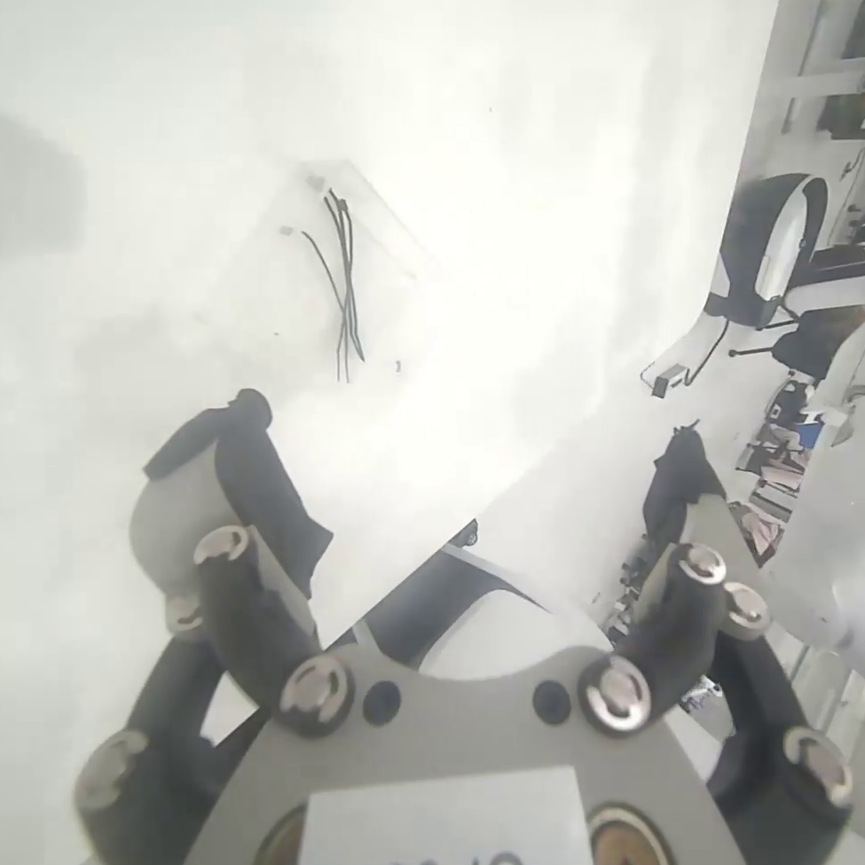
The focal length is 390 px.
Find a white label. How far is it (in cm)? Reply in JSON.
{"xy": [508, 832], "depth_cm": 4.6}
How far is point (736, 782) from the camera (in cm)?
6.6
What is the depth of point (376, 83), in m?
0.199
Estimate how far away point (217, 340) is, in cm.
19.8
